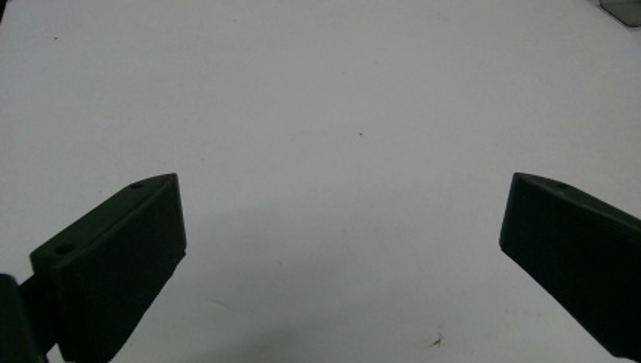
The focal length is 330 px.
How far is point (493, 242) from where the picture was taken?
0.572 ft

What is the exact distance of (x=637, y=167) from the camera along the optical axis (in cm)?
22.3

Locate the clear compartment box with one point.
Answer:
[623,8]

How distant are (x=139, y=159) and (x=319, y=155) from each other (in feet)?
0.320

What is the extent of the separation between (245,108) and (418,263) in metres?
0.136

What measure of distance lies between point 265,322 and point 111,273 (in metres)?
0.086

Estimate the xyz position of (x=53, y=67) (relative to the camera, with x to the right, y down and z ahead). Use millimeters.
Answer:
(-166, -71, 202)

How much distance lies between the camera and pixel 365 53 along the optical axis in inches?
9.99

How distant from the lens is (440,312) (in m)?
0.150

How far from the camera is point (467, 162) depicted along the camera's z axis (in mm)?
204

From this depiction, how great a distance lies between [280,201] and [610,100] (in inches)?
11.09

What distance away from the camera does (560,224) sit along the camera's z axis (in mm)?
76

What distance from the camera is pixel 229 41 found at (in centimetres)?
24.0

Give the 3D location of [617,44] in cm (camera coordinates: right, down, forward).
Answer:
(28.7, -13.3, 31.5)

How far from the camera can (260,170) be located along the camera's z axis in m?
0.181

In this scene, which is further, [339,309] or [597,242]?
[339,309]

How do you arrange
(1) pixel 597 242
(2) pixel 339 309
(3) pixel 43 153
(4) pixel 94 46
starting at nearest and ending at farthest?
(1) pixel 597 242
(2) pixel 339 309
(3) pixel 43 153
(4) pixel 94 46

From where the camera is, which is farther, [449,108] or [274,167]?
[449,108]
